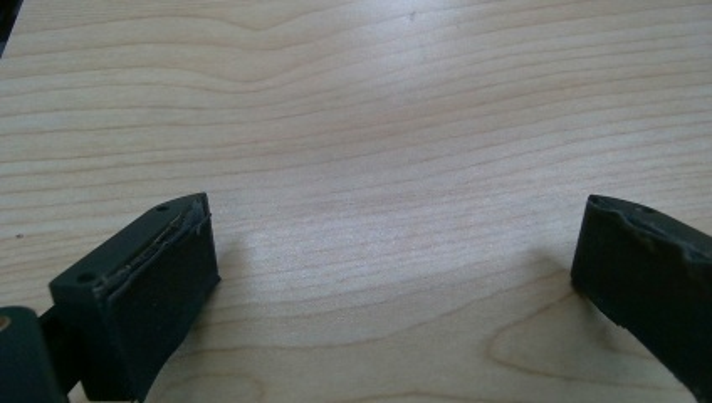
### What's the distance to pixel column 44, row 79 from the camera position?
approx. 5.0 inches

### Hey, which is nearer the camera, pixel column 538, row 314 or pixel column 486, row 130?
pixel column 538, row 314

### From the viewpoint of this shot, is pixel column 375, row 61 under 7 inches away?
yep

### What's the distance to pixel column 7, row 215 from the camera position?
approx. 4.2 inches

### At what distance from the camera does pixel column 252, row 311 appear?
approx. 3.7 inches

### What's the camera depth reading for pixel column 338, row 323?
approx. 3.7 inches

